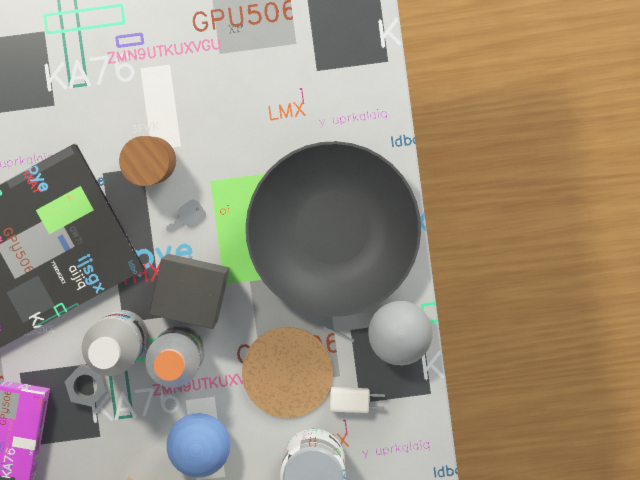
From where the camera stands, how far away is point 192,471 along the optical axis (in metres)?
1.843

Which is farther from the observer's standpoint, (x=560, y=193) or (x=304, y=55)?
(x=560, y=193)

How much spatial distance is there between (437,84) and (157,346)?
864 millimetres

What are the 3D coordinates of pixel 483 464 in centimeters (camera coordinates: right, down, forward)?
(23.3, 32.0, 255.3)

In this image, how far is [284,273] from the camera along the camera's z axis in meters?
1.871

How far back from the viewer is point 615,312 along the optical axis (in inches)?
100.04

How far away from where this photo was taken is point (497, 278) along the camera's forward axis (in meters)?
2.539

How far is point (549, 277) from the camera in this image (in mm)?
2539

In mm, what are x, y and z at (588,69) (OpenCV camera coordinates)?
(378, -240, 2523)

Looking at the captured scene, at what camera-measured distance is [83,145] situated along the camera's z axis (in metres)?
1.883

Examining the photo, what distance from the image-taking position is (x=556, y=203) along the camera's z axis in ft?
8.311

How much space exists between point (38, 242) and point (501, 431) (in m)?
0.917

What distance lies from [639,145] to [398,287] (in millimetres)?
796

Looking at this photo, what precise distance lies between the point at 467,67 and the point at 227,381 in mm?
802

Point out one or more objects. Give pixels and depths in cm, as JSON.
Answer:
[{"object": "bottle", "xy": [115, 343], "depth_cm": 173.6}, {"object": "bowl", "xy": [333, 229], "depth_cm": 188.2}]

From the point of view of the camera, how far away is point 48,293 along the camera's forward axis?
1873 mm
